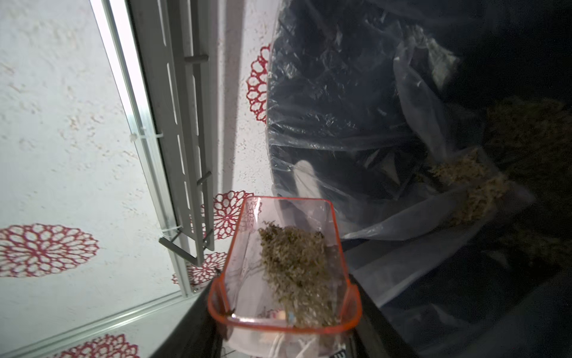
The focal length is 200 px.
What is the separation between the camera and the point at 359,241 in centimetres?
16.4

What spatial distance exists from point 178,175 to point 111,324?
2.200ft

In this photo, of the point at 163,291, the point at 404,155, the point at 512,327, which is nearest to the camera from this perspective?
the point at 512,327

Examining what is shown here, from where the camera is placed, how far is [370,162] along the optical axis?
0.682 ft

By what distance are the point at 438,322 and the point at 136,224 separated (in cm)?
53.2

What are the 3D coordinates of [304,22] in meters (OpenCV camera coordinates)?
(0.015, -0.104, 0.146)

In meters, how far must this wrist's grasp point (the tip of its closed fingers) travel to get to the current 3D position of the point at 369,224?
0.087

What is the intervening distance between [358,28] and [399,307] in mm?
186

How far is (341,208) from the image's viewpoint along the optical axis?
17.0 cm

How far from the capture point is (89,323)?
2.054ft

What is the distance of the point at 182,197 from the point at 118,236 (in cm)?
20.6

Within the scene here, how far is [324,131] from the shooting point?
19.3 centimetres

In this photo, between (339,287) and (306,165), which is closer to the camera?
(339,287)

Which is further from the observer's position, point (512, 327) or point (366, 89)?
point (366, 89)

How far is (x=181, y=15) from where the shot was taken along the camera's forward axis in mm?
154

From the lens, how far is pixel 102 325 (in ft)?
2.113

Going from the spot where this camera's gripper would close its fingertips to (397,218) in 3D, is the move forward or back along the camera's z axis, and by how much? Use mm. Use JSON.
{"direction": "forward", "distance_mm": 43}

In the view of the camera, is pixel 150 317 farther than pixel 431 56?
Yes

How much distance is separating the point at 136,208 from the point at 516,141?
1.852 feet

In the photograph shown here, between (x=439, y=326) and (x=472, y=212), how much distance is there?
2.84 inches

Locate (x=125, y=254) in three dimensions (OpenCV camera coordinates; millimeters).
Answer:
(-388, 179, 490)

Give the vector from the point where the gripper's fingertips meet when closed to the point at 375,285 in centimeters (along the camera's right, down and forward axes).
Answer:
(5.7, 1.3, 3.1)

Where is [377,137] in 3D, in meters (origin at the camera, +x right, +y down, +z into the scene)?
(0.095, -0.036, 0.202)

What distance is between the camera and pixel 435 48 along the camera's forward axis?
0.544 ft

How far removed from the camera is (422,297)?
0.402ft

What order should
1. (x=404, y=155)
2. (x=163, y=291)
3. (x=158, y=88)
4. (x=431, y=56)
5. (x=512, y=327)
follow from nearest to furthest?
1. (x=512, y=327)
2. (x=431, y=56)
3. (x=404, y=155)
4. (x=158, y=88)
5. (x=163, y=291)

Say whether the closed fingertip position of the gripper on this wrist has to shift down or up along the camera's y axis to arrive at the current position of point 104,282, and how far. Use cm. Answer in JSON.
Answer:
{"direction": "down", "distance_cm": 21.0}
